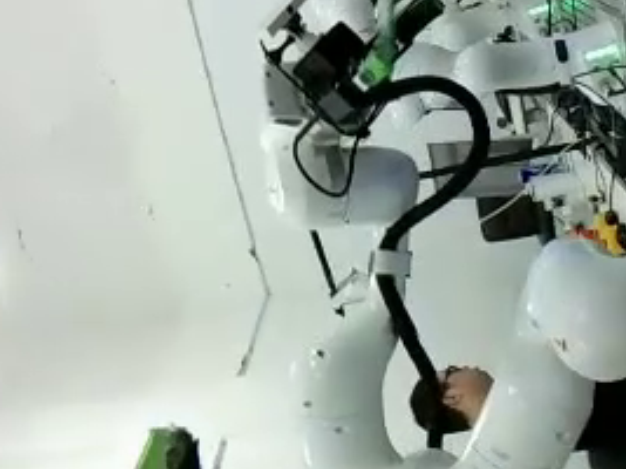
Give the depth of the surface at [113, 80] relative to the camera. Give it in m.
5.1 meters.
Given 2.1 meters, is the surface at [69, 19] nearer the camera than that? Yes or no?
No.
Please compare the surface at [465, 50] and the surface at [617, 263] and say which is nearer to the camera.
The surface at [617, 263].
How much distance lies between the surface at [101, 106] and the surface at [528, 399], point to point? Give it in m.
4.7 meters.
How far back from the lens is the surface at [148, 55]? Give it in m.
5.0 meters.
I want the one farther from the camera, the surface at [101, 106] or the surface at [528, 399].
The surface at [101, 106].
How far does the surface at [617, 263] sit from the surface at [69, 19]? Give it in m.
4.7 meters.
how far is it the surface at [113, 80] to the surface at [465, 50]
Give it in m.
3.6 meters.
